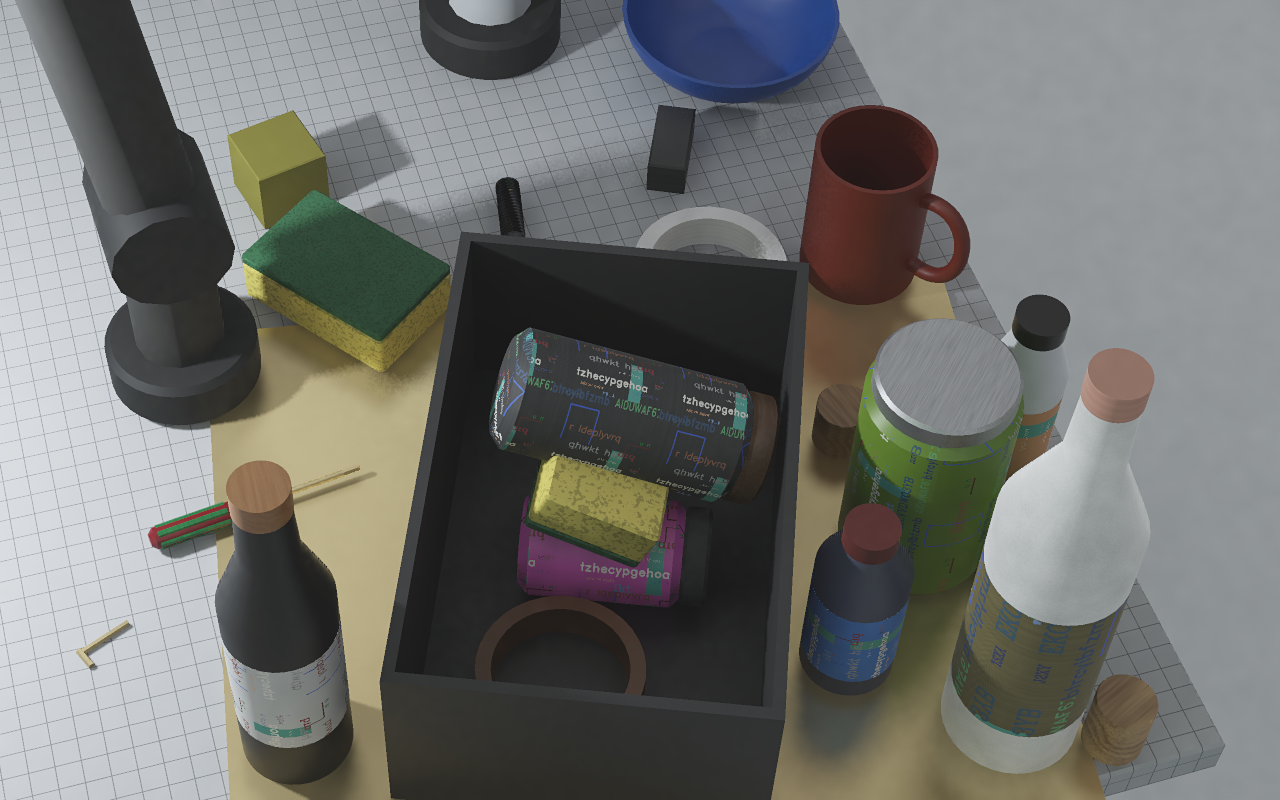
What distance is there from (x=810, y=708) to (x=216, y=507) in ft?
1.175

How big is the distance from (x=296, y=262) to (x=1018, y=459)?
0.452 m

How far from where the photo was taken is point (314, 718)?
116.9 centimetres

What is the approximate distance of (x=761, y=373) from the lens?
137.1 cm

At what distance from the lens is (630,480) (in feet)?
4.053

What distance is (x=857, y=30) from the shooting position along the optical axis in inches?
109.49

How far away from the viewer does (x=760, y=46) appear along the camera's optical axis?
1579mm

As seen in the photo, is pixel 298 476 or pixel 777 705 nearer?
pixel 777 705

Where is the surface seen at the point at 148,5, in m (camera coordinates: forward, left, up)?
(1.586, 0.342, 0.275)

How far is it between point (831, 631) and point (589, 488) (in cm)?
15.1

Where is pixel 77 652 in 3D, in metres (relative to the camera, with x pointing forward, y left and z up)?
(1.260, 0.311, -0.140)

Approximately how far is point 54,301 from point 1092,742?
683 mm

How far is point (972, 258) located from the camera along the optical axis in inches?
100.72

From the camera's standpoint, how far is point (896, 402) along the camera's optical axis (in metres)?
1.196

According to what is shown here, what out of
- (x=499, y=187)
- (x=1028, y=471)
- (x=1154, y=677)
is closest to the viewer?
(x=1028, y=471)

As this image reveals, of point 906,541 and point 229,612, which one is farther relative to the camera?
point 906,541

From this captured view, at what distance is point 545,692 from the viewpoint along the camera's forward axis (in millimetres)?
1119
